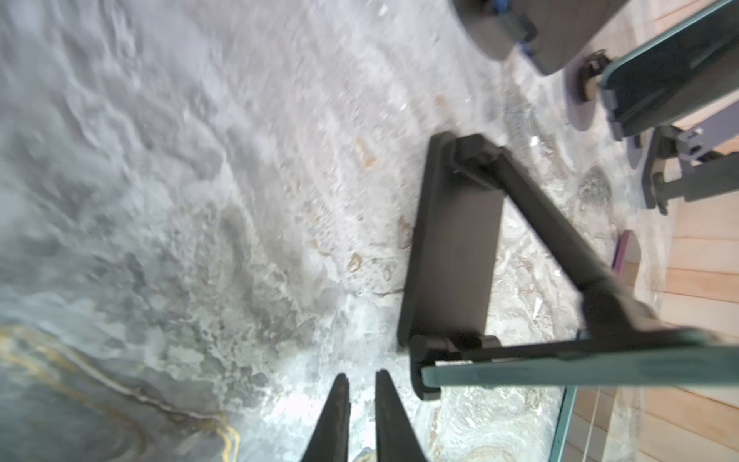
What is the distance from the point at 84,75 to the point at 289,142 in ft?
0.186

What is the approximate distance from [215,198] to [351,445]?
119 mm

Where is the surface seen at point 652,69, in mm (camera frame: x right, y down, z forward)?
(201, -108, 180)

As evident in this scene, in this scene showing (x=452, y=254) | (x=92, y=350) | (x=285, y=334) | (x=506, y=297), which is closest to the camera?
(x=92, y=350)

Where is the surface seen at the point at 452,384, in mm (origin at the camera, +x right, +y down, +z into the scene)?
(36, 56, 104)

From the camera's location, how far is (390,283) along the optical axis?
0.433 feet

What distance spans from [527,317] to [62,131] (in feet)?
0.895

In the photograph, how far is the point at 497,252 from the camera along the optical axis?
184 mm

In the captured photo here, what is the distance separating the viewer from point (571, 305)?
0.261m

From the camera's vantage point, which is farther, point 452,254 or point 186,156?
point 452,254

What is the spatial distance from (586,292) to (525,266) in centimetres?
12.9

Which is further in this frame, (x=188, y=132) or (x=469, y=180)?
(x=469, y=180)

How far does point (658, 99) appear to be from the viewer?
7.47 inches

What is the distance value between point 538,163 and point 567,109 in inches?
2.86

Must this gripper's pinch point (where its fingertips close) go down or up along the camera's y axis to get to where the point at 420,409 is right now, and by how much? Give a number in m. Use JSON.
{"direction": "down", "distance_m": 0.042}

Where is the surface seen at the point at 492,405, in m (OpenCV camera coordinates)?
(0.094, 0.115, 0.189)

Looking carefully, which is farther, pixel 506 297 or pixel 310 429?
pixel 506 297

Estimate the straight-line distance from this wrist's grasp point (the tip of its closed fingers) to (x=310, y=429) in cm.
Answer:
3.9

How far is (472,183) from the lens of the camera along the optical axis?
154mm

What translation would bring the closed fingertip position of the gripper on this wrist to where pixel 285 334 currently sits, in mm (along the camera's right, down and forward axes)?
(-31, -14, 8)

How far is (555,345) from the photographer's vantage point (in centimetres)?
8.0

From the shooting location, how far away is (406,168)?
0.134 m

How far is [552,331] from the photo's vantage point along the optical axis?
24.0 cm

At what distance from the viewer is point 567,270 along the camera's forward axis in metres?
0.097

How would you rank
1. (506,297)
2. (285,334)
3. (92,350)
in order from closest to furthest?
(92,350), (285,334), (506,297)

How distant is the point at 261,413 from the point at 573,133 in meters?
0.320

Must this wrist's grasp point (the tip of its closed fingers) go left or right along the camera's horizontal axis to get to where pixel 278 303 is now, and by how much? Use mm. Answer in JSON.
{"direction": "left", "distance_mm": 33}
